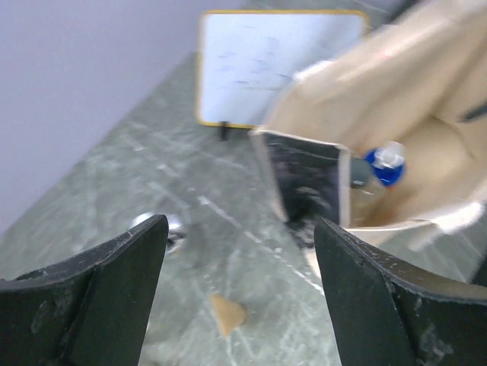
Input: If the gripper moves 0.08 m in the direction it points, is it still short of the grey cap, or not?
Output: yes
Input: How much lateral travel brings the tool tip in line with the grey cap? I need it in meters. Round it.
Output: Close to 0.14 m right.
